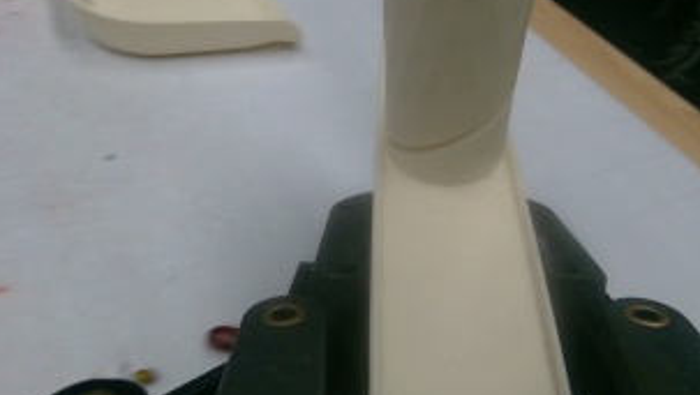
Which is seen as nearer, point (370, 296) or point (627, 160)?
point (370, 296)

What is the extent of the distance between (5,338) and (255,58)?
0.167 metres

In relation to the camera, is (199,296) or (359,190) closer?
(199,296)

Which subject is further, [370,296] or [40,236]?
[40,236]

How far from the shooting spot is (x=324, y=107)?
0.246 m

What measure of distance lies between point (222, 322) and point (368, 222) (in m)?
0.083

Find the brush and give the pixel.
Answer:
(456,86)

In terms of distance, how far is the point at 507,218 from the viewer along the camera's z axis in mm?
88

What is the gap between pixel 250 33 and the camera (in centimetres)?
25.7

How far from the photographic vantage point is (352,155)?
0.733ft

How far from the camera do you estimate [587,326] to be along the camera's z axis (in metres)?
0.072

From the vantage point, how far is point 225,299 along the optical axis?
0.540 feet

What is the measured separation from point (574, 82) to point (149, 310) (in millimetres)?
268

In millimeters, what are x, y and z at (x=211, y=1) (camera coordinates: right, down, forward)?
(-77, -110, 295)

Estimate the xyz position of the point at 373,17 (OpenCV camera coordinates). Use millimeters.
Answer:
(15, -111, 317)

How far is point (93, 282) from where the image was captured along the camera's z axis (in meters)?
0.163

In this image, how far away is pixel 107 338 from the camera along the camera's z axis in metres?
0.151

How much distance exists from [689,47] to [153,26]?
1719mm
